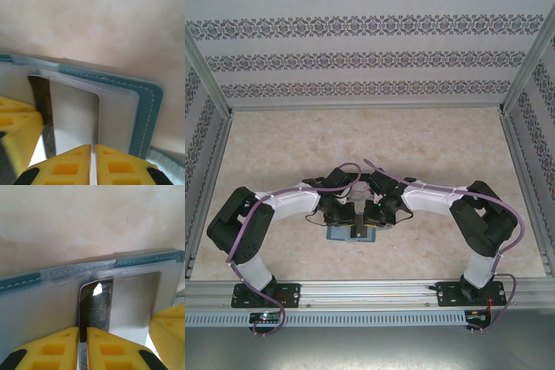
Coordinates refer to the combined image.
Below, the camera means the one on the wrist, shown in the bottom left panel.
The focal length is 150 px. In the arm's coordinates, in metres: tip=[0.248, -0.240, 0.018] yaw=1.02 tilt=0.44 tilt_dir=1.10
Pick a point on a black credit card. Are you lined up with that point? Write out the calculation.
Black credit card: pixel (95, 308)
Where the gripper would land: (82, 334)
Gap right in the picture ≈ 0.009 m
Gap up in the picture ≈ 0.016 m
Picture right, in the arm's axes = (cos(yaw), sin(yaw)) = (cos(1.02), sin(1.02)) = (0.523, 0.852)
Picture up, in the arm's axes = (-sin(yaw), cos(yaw)) = (-0.852, 0.523)
Move = gap right × picture right + gap up × picture up = 0.009 × (0.523, 0.852) + 0.016 × (-0.852, 0.523) = (-0.009, 0.016) m
Target = tip + move = (0.248, -0.240) + (-0.009, 0.016) = (0.239, -0.224) m
Length of the move = √((-0.009)² + 0.016²) = 0.018 m
Lined up (within 0.02 m)? 0.018 < 0.02, so yes
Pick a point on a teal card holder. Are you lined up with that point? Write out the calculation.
Teal card holder: pixel (10, 316)
Where the gripper would land: (82, 334)
Gap right in the picture ≈ -0.038 m
Gap up in the picture ≈ 0.024 m
Picture right, in the arm's axes = (cos(yaw), sin(yaw)) = (cos(1.02), sin(1.02)) = (0.523, 0.852)
Picture up, in the arm's axes = (-sin(yaw), cos(yaw)) = (-0.852, 0.523)
Move = gap right × picture right + gap up × picture up = -0.038 × (0.523, 0.852) + 0.024 × (-0.852, 0.523) = (-0.040, -0.020) m
Target = tip + move = (0.248, -0.240) + (-0.040, -0.020) = (0.208, -0.260) m
Length of the move = √((-0.040)² + (-0.020)²) = 0.045 m
Lined up (within 0.02 m)? 0.045 ≥ 0.02, so no
